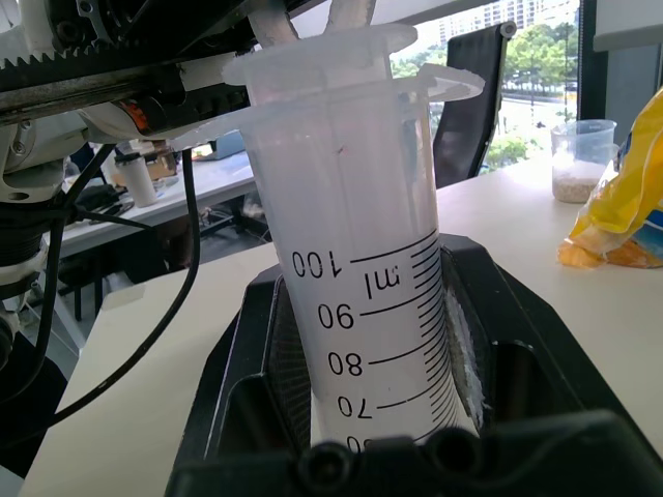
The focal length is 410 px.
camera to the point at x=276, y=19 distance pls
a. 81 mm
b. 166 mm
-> a
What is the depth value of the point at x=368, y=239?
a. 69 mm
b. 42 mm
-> a
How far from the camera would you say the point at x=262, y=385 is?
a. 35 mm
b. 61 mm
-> b
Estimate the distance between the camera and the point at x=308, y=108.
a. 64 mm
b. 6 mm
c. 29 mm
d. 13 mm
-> a
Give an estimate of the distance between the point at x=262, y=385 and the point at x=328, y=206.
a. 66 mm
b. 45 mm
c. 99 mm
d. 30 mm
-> d
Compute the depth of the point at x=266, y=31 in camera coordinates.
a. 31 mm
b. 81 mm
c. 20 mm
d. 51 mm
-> b
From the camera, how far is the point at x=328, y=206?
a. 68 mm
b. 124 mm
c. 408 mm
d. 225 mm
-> a
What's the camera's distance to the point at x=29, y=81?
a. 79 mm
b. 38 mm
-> a
